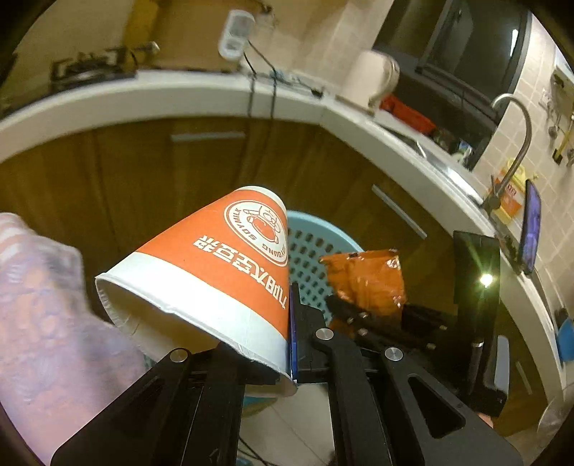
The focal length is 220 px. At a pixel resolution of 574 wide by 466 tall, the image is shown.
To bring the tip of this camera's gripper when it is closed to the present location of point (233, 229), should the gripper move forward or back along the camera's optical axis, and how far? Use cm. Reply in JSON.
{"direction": "back", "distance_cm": 3.5}

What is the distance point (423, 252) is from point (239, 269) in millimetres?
389

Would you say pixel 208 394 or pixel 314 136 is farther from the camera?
pixel 314 136

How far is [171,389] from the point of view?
48mm

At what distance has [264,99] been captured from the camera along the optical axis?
1.088 feet

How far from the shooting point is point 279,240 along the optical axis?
117 millimetres

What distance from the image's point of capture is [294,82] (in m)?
0.552

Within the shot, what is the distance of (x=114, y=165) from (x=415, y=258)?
1.833 feet

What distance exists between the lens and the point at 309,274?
443 mm

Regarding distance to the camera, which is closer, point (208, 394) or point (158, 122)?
point (208, 394)

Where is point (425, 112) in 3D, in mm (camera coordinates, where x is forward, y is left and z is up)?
(720, -615, 557)

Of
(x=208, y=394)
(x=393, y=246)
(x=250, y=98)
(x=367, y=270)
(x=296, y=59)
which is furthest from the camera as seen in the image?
(x=296, y=59)

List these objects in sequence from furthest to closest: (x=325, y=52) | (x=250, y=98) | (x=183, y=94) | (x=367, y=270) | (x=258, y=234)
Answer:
(x=325, y=52), (x=250, y=98), (x=183, y=94), (x=367, y=270), (x=258, y=234)

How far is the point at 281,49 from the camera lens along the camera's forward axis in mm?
734

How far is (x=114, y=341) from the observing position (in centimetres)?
14.8

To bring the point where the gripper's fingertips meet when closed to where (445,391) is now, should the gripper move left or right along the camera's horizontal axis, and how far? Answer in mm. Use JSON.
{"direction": "right", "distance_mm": 48}

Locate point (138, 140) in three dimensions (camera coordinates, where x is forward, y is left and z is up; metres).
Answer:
(0.262, 0.232, 0.151)

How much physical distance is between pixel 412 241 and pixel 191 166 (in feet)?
1.438

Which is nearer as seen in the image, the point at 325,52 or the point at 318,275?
the point at 318,275

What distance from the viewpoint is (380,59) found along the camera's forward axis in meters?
0.494

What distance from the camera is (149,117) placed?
0.237 meters

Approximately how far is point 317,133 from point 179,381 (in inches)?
20.83

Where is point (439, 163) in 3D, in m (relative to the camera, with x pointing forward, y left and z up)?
(0.638, -0.562, 0.271)

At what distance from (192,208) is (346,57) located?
0.937m

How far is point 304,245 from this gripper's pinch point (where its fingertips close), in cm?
28.2

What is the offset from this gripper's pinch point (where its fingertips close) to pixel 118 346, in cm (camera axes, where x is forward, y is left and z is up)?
(1.8, 16.5, -7.2)

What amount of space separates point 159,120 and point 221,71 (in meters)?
0.247
